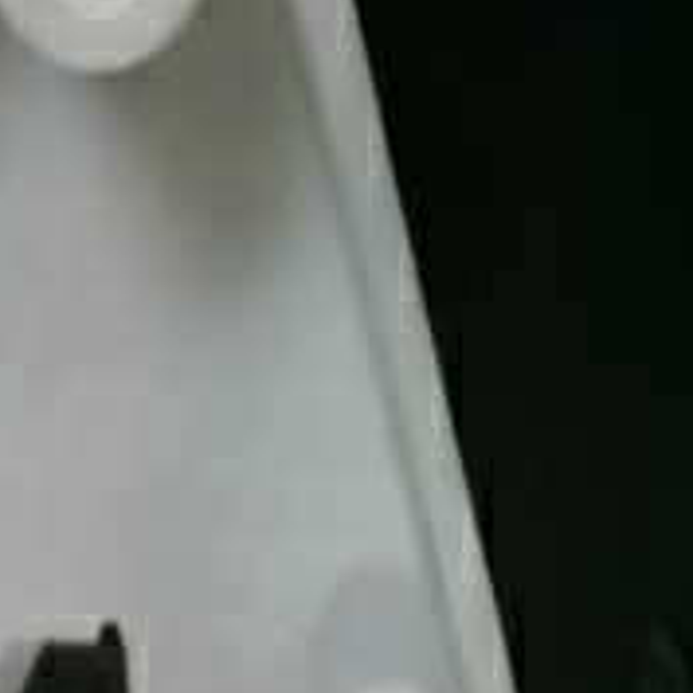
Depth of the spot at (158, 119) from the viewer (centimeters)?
Around 10.6 centimeters

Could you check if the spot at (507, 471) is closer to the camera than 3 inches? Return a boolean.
False

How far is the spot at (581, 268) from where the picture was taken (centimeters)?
Around 12.6 centimeters

